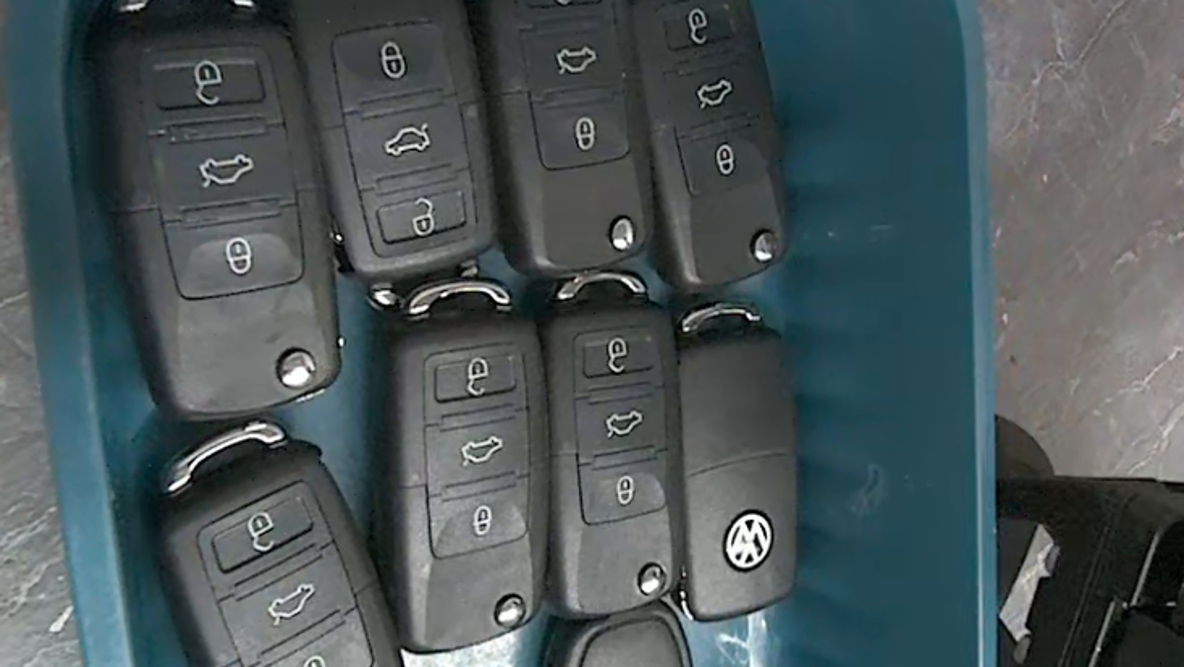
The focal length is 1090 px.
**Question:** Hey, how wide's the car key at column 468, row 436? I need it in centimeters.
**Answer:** ~3.0 centimeters

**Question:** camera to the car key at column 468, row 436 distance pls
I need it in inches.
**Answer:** ~8.3 inches

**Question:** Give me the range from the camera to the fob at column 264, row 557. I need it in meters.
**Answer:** ~0.194 meters

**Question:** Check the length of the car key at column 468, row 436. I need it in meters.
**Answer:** ~0.068 meters

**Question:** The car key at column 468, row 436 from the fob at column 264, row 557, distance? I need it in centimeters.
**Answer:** ~4.1 centimeters

